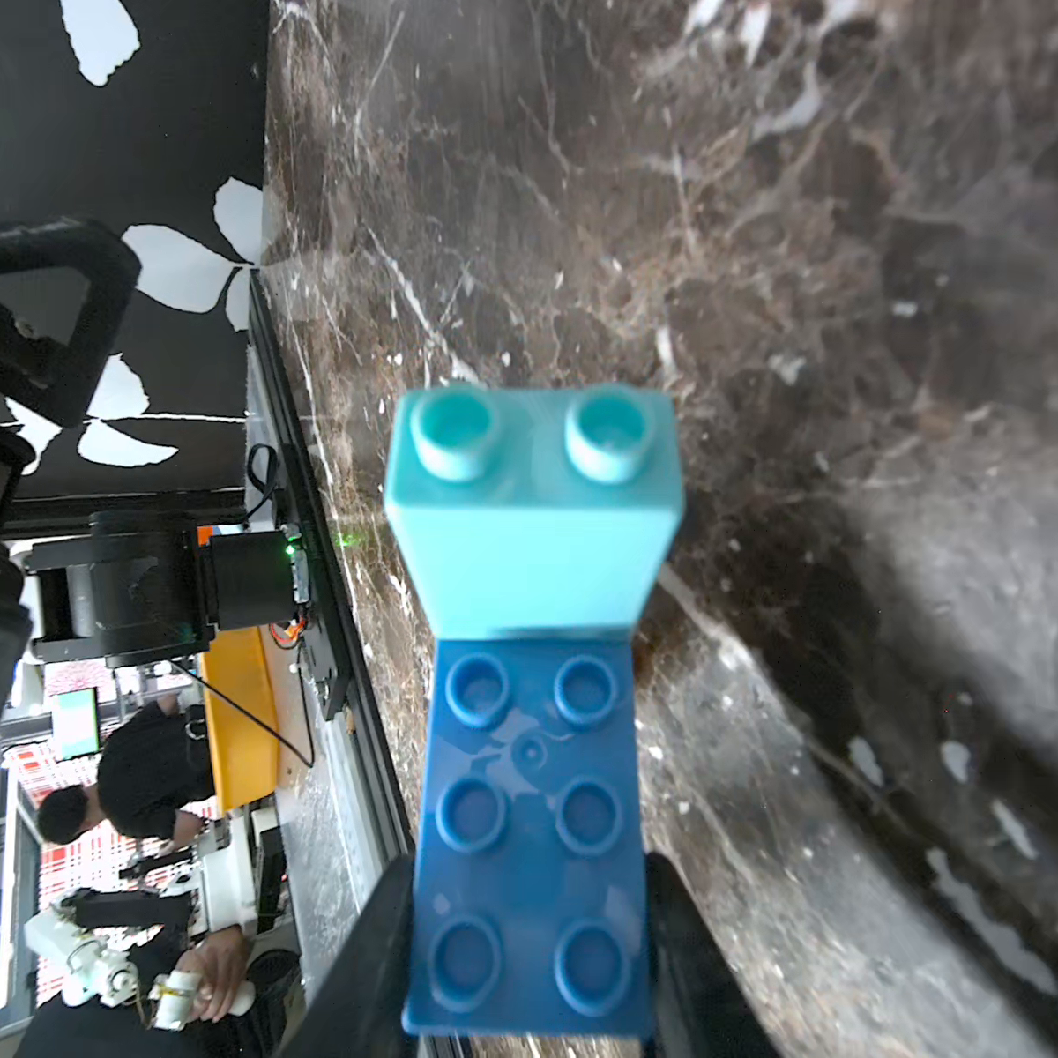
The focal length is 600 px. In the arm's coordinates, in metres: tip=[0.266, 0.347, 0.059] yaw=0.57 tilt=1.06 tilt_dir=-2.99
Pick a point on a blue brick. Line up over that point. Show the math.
Blue brick: at (527, 826)
Where the gripper would land: (722, 802)
Offset right in the image ~ 0.011 m (measured parallel to the ground, though from here the point appears left of the landing spot)
Offset up in the image ~ 0.015 m (measured parallel to the ground, though from here the point appears below the landing spot)
Image right, in the arm's axes = (cos(yaw), sin(yaw)) = (cos(0.57), sin(0.57)) = (0.842, 0.540)
Image up, in the arm's axes = (-sin(yaw), cos(yaw)) = (-0.540, 0.842)
Move = offset right * image right + offset up * image up = 0.011 * (0.842, 0.540) + 0.015 * (-0.540, 0.842) = (0.001, 0.019) m
Target = tip + move = (0.266, 0.347) + (0.001, 0.019) = (0.267, 0.366) m
Length of the move = sqrt(0.001**2 + 0.019**2) = 0.019 m
Already lined up (within 0.02 m)? 0.019 < 0.02, so yes
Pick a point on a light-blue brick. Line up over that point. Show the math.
Light-blue brick: at (533, 514)
Where the gripper would land: (722, 802)
Offset right in the image ~ 0.024 m (measured parallel to the ground, though from here the point appears left of the landing spot)
Offset up in the image ~ 0.056 m
Image right, in the arm's axes = (cos(yaw), sin(yaw)) = (cos(0.57), sin(0.57)) = (0.842, 0.540)
Image up, in the arm's axes = (-sin(yaw), cos(yaw)) = (-0.540, 0.842)
Move = offset right * image right + offset up * image up = 0.024 * (0.842, 0.540) + 0.056 * (-0.540, 0.842) = (-0.010, 0.060) m
Target = tip + move = (0.266, 0.347) + (-0.010, 0.060) = (0.256, 0.407) m
Length of the move = sqrt((-0.010)**2 + 0.060**2) = 0.061 m
Already lined up (within 0.02 m)? 0.061 >= 0.02, so no
